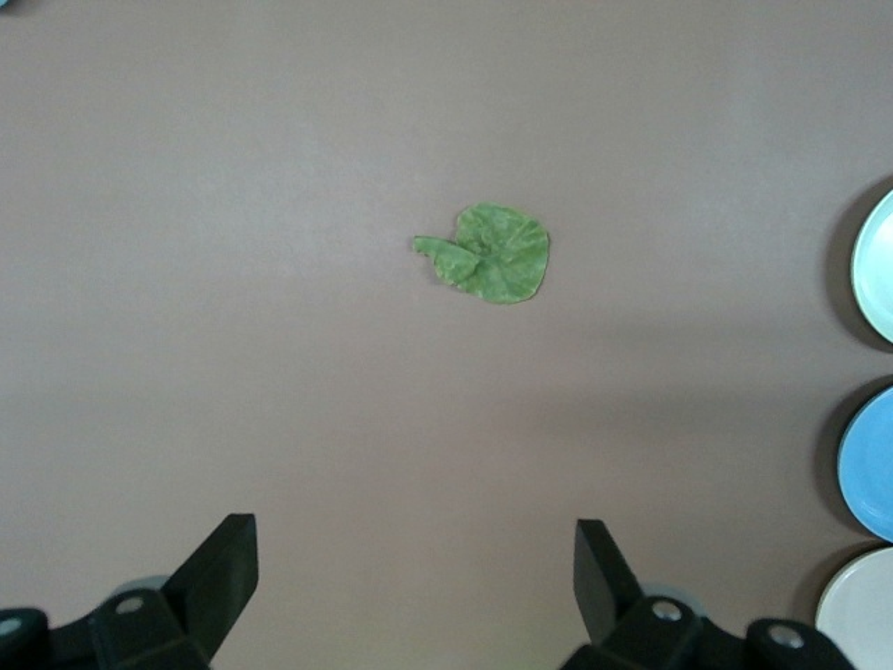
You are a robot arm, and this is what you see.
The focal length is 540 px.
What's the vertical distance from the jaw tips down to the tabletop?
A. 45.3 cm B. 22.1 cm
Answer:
A. 45.3 cm
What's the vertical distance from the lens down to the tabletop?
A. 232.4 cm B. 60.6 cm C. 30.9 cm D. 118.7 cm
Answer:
B. 60.6 cm
